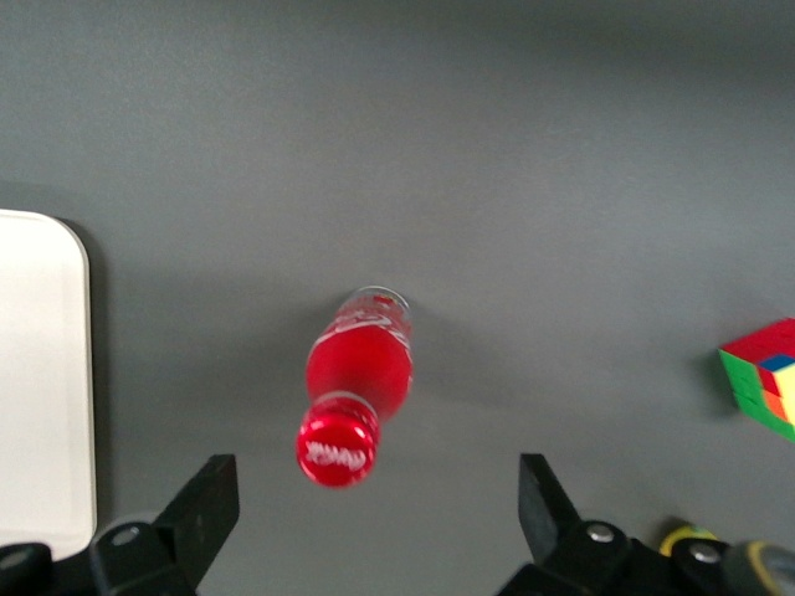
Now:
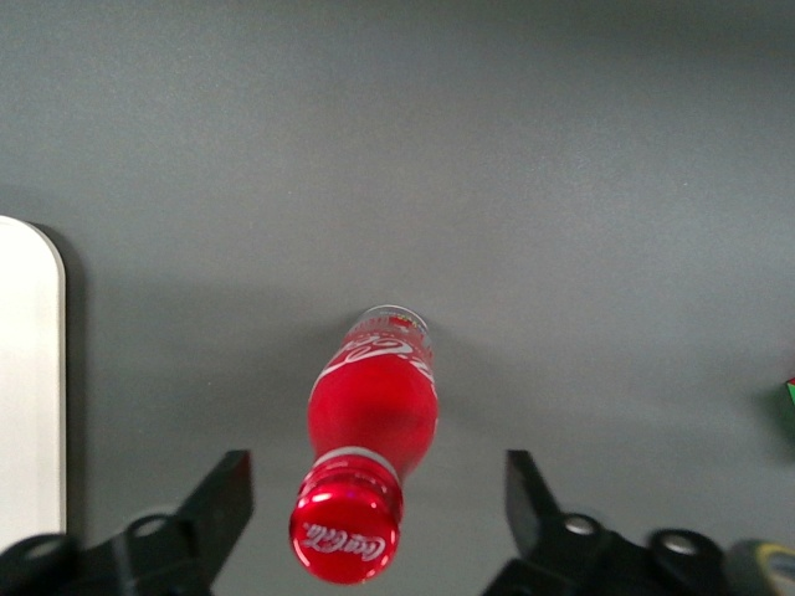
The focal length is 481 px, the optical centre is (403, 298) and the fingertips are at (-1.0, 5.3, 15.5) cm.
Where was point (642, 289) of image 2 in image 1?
[595, 270]
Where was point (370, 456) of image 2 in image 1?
[355, 398]
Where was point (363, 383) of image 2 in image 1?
[350, 348]
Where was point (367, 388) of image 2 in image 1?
[353, 352]
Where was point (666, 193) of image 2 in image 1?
[613, 185]
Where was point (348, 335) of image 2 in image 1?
[338, 312]
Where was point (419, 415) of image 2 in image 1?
[394, 373]
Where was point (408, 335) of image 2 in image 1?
[388, 311]
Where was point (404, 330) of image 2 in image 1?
[385, 307]
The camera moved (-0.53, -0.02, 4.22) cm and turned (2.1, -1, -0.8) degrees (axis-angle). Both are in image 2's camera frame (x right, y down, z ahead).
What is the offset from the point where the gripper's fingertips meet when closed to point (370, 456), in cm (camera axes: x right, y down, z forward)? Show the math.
Match in image 1: (355, 398)
Lens distortion: small
Without the rotation = (355, 398) rotated by (-2.1, 1, 0.8) degrees = (362, 416)
Shift in y = 416 - 456 = -40 px
Pixels from centre = 416 - 298 = 118 px
Depth = (focal length * move down - pixels from centre * move ahead) / shift = (481 * (-0.02) - 118 * 4.22) / (-40) = (-9.62 - 497.96) / (-40) = -507.58 / (-40) = 12.7 cm
Right of the camera = (x - centre x) * depth / focal length = (370 - 403) * 12.7 / 481 = -0.9 cm
Down from the camera = (y - centre y) * depth / focal length = (456 - 298) * 12.7 / 481 = 4.2 cm
From the fingertips = (right, down, depth) - fingertips = (-0.9, 4.2, 12.7) - (-1.0, 5.3, 15.5) = (0.1, -1.1, -2.8) cm
Between the fingers? maybe
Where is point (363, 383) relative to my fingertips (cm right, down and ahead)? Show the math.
Match in image 1: (350, 348)
Lens distortion: small
Without the rotation = (350, 348) rotated by (-2.1, 1, 0.8) degrees = (357, 365)
Shift in y = 365 - 383 = -18 px
Pixels from centre = 365 - 298 = 67 px
Depth = (focal length * move down - pixels from centre * move ahead) / shift = (481 * (-0.02) - 67 * 4.22) / (-18) = (-9.62 - 282.74) / (-18) = -292.36 / (-18) = 16.2 cm
Right of the camera = (x - centre x) * depth / focal length = (363 - 403) * 16.2 / 481 = -1.3 cm
Down from the camera = (y - centre y) * depth / focal length = (383 - 298) * 16.2 / 481 = 2.9 cm
From the fingertips = (right, down, depth) - fingertips = (-1.3, 2.9, 16.2) - (-1.0, 5.3, 15.5) = (-0.3, -2.4, 0.7) cm
Between the fingers? no
